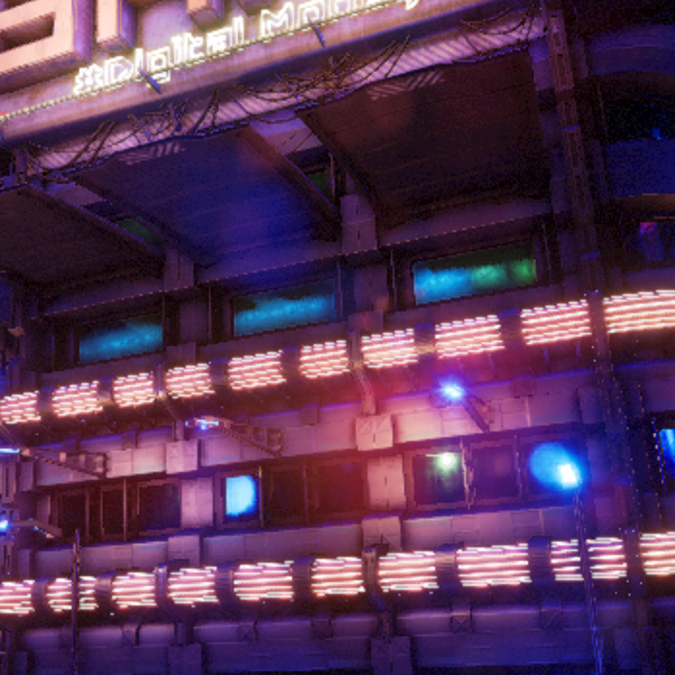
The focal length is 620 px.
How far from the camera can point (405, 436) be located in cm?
1365

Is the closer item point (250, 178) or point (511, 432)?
point (511, 432)

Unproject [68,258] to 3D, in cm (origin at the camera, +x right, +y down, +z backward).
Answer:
(-663, -194, -1722)

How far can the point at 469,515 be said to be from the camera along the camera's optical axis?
12666 millimetres

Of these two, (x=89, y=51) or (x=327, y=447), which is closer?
(x=327, y=447)

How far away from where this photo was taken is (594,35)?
13877 millimetres

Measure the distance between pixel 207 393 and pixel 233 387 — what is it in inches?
29.2

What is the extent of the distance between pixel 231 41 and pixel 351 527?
12331mm

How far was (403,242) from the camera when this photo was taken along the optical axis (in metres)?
14.7

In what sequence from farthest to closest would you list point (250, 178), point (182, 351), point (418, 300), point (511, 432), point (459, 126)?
point (182, 351) > point (418, 300) > point (250, 178) > point (511, 432) > point (459, 126)

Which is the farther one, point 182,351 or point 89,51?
point 89,51

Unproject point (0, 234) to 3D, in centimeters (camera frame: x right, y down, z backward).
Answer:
(-756, -229, -1592)

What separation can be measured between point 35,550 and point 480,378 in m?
12.4

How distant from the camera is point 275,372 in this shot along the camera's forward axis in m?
14.4

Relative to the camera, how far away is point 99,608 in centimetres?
1536

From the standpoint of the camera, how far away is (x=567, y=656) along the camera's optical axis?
11.3 metres

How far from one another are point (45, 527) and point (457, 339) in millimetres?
9931

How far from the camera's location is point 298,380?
46.7 ft

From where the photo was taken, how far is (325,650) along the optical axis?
13.3 meters

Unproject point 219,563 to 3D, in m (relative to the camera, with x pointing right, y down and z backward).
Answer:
(-2.64, 5.36, -14.85)

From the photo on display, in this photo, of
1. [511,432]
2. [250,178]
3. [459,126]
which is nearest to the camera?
[459,126]

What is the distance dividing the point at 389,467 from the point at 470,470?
190 cm

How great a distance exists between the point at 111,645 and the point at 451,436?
9772mm
